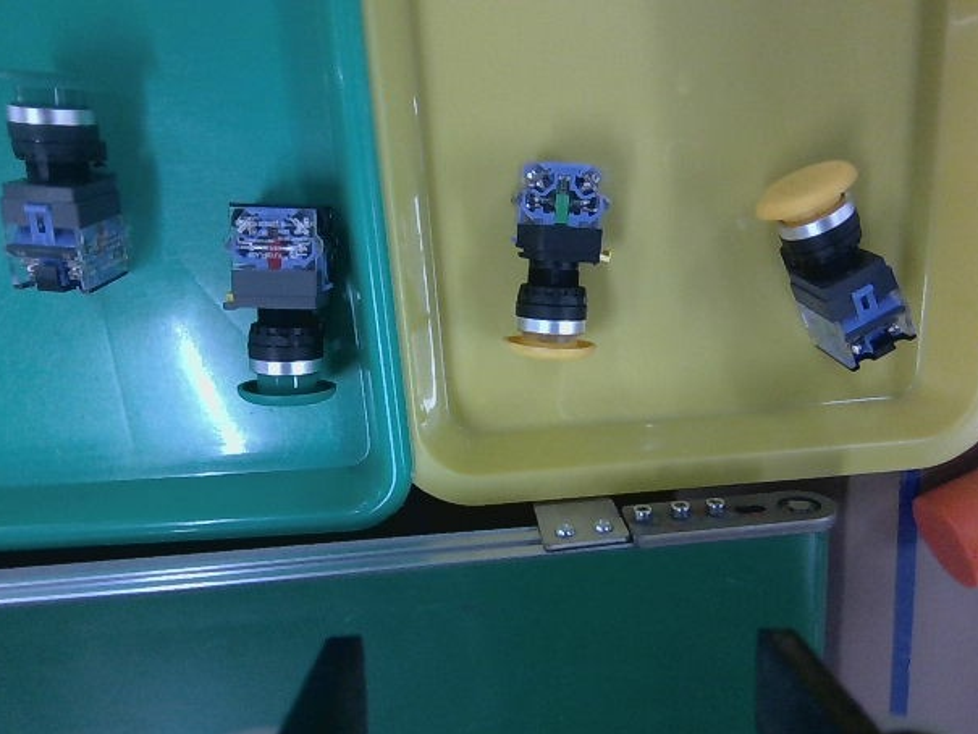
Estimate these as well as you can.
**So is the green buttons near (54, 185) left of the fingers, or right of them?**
left

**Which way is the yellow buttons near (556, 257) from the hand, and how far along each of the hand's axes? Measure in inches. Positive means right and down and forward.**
(0.4, -3.6, 5.4)

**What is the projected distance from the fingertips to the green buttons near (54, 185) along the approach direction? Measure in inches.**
4.7

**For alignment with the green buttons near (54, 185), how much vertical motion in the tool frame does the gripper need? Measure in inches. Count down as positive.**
-4.6

